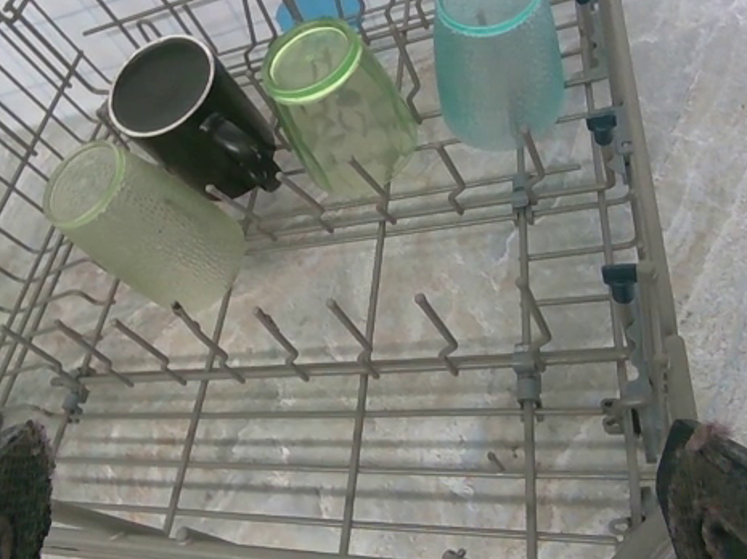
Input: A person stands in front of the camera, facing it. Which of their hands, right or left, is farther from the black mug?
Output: left
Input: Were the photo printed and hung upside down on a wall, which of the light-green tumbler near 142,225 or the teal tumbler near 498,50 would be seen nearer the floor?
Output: the teal tumbler
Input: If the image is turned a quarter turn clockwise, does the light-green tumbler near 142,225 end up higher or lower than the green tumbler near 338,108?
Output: higher
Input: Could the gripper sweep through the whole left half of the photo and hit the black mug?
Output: yes
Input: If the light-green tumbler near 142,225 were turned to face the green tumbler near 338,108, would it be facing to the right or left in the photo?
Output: right
